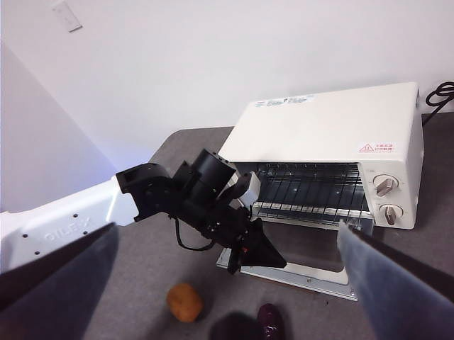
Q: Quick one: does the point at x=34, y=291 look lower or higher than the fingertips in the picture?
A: lower
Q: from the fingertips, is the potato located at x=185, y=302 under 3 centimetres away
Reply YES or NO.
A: NO
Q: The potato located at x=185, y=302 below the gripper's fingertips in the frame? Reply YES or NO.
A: YES
